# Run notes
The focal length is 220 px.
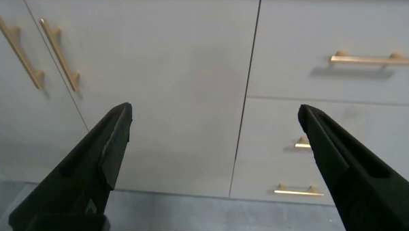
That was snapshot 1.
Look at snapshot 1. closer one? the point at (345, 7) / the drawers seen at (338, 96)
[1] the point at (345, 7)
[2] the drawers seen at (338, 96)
1
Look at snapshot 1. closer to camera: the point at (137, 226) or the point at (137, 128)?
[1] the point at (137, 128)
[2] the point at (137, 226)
1
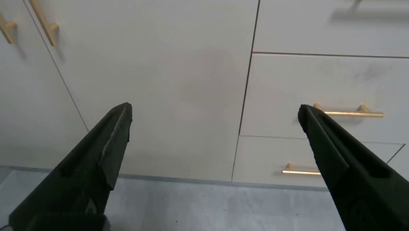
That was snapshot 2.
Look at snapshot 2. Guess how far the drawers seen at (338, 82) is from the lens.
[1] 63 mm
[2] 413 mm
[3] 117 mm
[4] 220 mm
2
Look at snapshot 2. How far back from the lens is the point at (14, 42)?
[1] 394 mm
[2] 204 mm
1
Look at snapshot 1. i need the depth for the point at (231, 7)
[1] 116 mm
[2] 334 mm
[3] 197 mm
2
